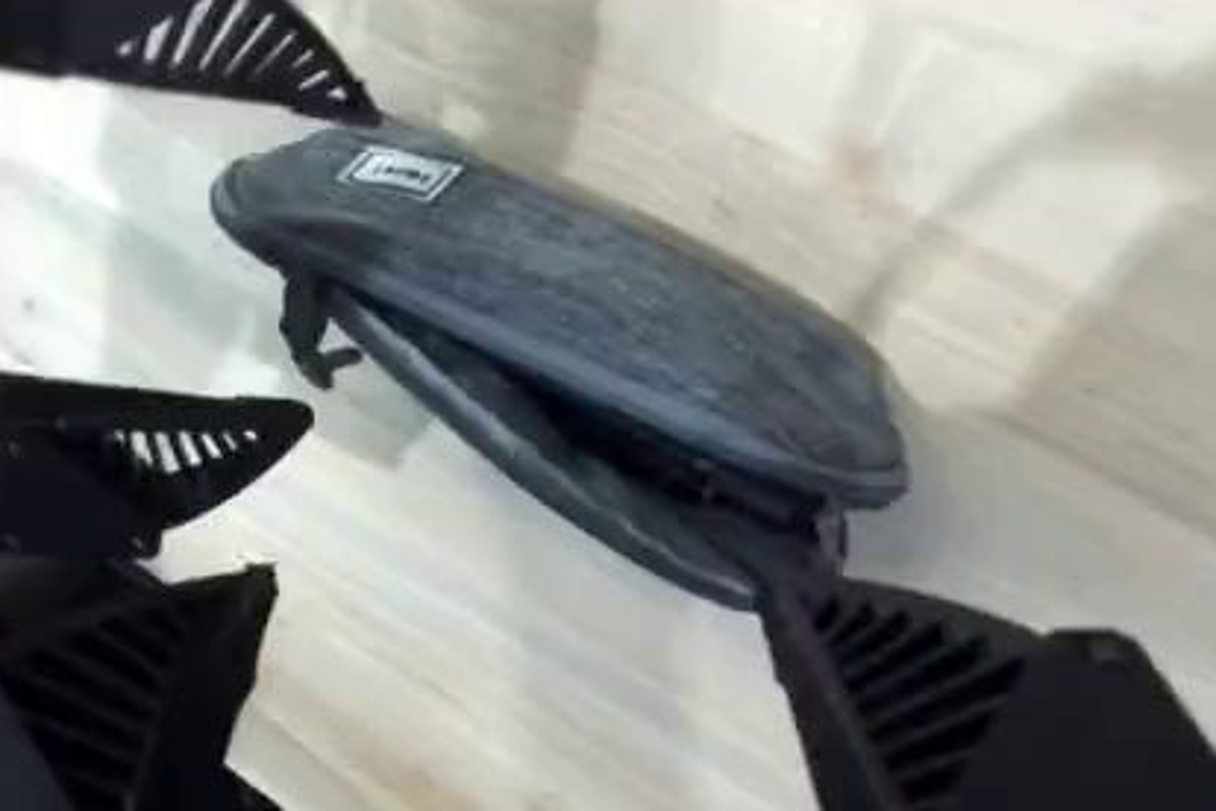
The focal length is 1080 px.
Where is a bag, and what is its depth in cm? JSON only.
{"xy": [577, 283], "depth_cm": 30.4}
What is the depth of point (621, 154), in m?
0.360
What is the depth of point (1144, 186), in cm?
29.8
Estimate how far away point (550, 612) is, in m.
0.422
